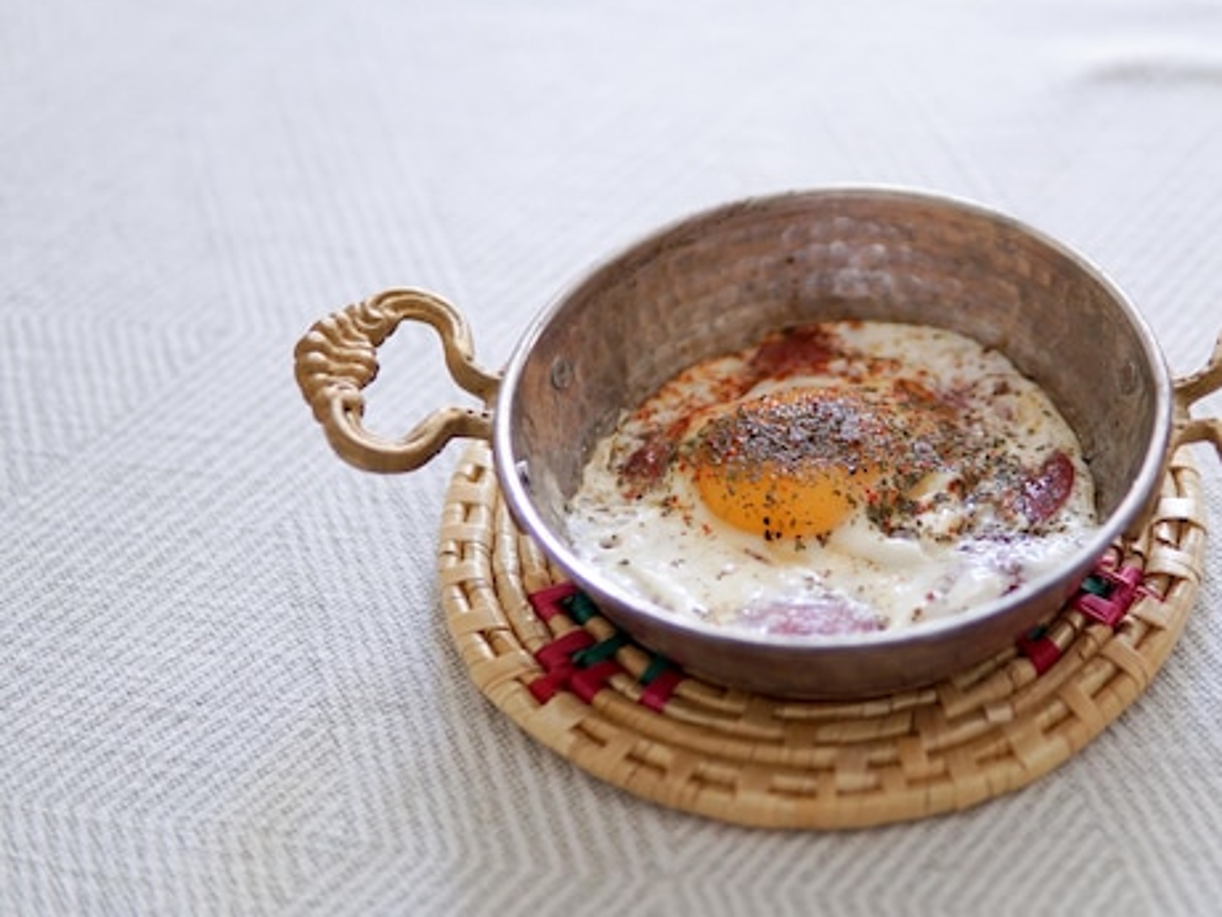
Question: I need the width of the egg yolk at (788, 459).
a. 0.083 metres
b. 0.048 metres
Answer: b

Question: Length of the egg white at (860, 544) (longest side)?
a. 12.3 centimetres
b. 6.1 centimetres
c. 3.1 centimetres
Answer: a

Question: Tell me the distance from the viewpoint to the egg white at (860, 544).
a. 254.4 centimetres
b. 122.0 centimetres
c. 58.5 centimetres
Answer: c

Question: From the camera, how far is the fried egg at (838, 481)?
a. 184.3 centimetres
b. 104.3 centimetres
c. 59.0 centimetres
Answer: c

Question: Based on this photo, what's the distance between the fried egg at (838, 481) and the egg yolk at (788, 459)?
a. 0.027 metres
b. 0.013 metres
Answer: b

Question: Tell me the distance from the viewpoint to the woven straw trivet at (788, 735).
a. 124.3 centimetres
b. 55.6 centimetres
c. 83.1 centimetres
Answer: b

